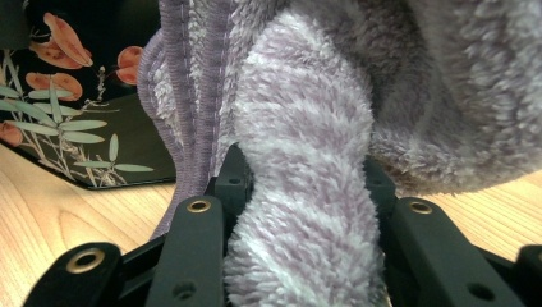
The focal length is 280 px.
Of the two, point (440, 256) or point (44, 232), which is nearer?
point (440, 256)

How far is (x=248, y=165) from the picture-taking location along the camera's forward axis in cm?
8.6

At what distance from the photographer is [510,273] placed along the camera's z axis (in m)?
0.060

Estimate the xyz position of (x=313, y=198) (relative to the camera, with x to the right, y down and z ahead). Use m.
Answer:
(0.011, 0.011, 0.070)

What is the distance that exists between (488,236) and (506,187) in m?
0.049

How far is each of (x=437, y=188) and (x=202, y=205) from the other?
74 mm

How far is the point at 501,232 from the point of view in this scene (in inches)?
6.69

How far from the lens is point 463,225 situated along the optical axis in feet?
0.560

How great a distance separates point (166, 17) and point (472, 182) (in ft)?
0.334

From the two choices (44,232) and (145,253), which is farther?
(44,232)

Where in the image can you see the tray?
[82, 96]

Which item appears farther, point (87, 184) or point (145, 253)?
point (87, 184)

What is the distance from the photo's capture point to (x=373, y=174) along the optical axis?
8.1 centimetres

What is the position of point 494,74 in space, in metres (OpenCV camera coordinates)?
(0.053, -0.019, 0.065)

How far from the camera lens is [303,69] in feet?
0.274

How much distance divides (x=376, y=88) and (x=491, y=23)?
0.033 meters

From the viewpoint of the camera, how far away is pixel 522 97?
0.065m

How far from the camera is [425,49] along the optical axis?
0.255ft

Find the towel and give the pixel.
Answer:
(307, 159)
